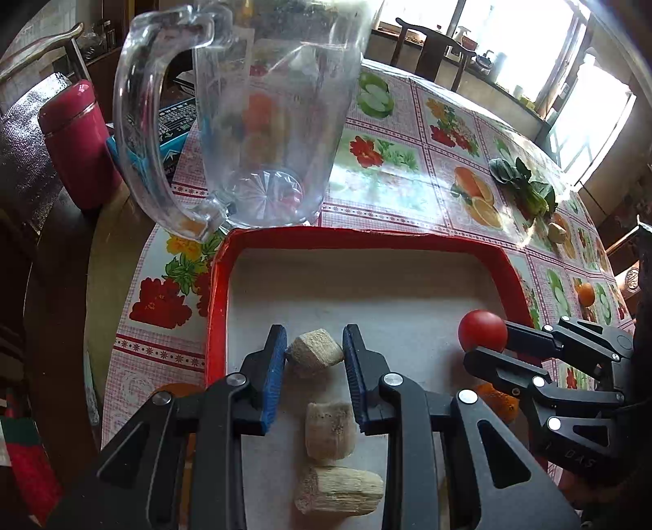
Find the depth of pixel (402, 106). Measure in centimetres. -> Around 25.7cm.
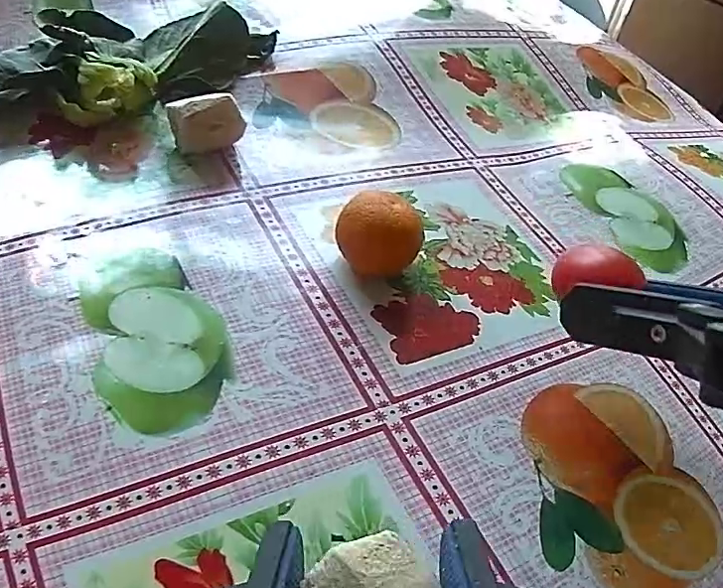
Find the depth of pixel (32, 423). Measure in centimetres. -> Around 17.0cm.
